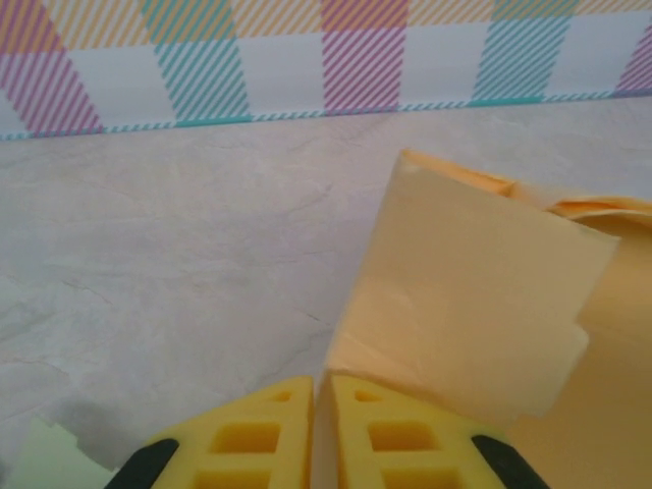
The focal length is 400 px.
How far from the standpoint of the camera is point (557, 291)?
0.235 feet

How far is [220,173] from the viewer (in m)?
0.385

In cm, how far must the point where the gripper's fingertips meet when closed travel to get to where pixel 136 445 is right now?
18.4

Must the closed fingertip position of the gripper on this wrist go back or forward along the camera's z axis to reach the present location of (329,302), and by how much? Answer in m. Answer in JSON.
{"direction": "forward", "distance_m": 0.190}

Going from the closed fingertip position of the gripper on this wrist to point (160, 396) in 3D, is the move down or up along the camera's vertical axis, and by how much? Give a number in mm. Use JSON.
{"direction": "down", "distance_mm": 57}

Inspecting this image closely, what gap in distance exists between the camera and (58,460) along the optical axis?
0.207m

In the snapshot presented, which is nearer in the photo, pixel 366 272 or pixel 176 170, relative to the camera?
pixel 366 272

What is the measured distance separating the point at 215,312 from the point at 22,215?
0.727 feet

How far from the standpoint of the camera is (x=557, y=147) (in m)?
0.392

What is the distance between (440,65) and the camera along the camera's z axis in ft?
1.450

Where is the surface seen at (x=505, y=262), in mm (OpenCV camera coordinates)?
(34, 3, 74)

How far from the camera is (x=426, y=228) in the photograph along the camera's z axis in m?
0.079

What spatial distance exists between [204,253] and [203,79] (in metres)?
0.225

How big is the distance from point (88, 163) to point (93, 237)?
115 mm

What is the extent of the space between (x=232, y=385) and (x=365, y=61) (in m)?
0.358

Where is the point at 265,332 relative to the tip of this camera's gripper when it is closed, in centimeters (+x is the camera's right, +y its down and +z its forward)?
(-3.8, 2.3, 17.5)

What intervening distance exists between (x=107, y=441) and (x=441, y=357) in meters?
0.224

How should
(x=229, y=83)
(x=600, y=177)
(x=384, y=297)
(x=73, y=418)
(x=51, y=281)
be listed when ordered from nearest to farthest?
(x=384, y=297)
(x=73, y=418)
(x=51, y=281)
(x=600, y=177)
(x=229, y=83)

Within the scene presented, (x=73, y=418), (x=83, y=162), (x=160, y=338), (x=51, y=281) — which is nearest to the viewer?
(x=73, y=418)

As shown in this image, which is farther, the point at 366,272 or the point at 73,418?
the point at 73,418

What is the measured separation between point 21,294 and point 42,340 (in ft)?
0.170

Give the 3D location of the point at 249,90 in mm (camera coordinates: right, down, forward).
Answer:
(-80, -175, 449)

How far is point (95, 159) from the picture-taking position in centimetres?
40.9

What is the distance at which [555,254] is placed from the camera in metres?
0.071

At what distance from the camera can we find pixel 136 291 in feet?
0.968

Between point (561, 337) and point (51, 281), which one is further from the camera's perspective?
point (51, 281)

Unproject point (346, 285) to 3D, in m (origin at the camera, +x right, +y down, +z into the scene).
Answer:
(0.019, 0.029, 0.291)
